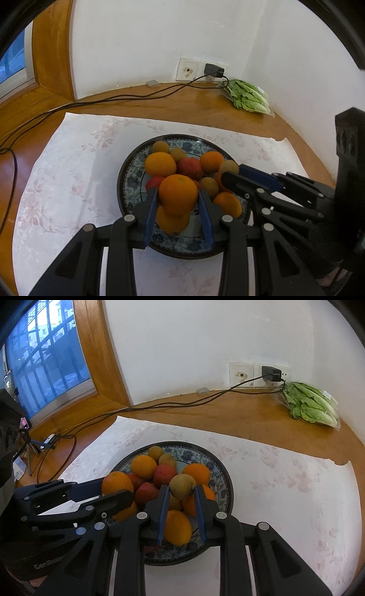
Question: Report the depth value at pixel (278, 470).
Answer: 0.175m

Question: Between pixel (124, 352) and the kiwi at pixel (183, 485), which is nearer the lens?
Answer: The kiwi at pixel (183, 485)

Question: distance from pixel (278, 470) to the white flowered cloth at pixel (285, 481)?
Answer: 0.022m

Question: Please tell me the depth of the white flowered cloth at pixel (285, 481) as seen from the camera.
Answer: 0.159m

